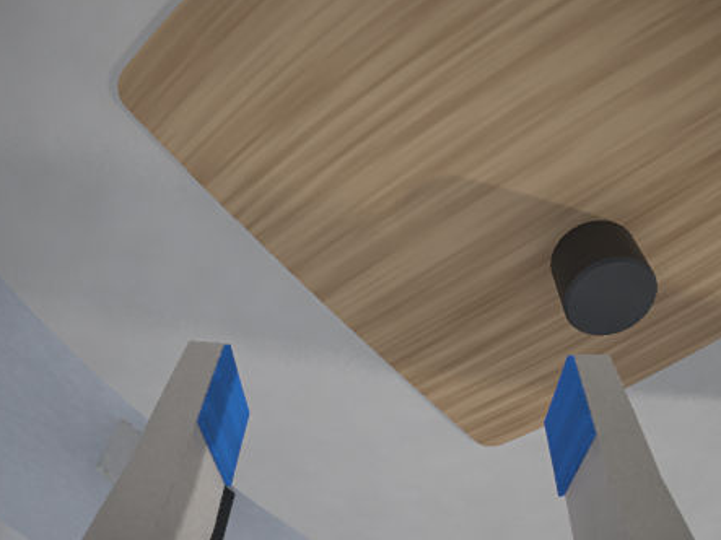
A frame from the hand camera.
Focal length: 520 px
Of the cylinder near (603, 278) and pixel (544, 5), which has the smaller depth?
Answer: The nearer one is pixel (544, 5).
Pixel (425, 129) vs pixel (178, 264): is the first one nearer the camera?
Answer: Yes.
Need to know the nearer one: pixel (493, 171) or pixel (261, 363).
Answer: Pixel (493, 171), I think.
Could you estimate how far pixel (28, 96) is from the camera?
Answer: 185 millimetres from the camera.
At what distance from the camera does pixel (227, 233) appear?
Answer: Looks like 215 millimetres.
